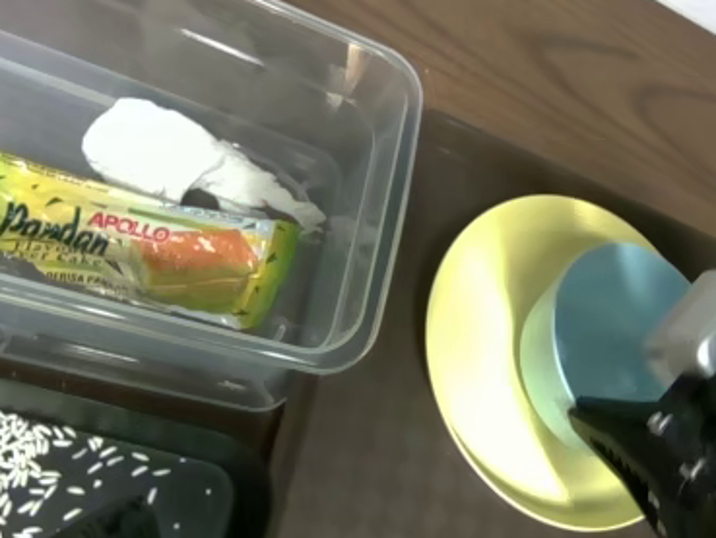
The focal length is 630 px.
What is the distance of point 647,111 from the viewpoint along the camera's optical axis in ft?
1.457

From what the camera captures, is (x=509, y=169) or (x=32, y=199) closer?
(x=32, y=199)

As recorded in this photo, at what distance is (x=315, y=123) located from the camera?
0.309 m

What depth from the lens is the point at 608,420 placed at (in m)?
0.245

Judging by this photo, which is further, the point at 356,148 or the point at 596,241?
the point at 596,241

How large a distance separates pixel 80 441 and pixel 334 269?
12.8 cm

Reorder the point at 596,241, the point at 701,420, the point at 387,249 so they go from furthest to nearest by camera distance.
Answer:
1. the point at 596,241
2. the point at 387,249
3. the point at 701,420

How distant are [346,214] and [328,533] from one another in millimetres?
146

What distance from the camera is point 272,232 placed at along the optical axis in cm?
29.1

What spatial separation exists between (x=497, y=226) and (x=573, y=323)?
72 mm

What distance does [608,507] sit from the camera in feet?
1.063

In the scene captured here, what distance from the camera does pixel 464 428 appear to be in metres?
0.318

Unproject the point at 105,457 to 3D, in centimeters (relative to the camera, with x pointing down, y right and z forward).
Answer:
(7.9, -10.4, 27.0)

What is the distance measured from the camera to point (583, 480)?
0.329 m

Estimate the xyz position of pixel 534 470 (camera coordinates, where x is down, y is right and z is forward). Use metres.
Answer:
(0.108, 0.095, 0.324)

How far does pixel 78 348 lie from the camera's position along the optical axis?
0.274 meters

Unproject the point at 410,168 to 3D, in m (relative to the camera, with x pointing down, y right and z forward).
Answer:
(-0.038, 0.020, 0.238)

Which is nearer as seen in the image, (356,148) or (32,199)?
(32,199)

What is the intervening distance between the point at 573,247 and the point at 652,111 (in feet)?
0.505

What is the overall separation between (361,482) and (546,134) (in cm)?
25.1

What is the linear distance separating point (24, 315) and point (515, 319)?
9.27 inches

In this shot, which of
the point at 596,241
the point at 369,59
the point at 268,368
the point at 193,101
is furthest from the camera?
the point at 596,241

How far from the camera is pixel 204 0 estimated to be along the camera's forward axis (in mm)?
252
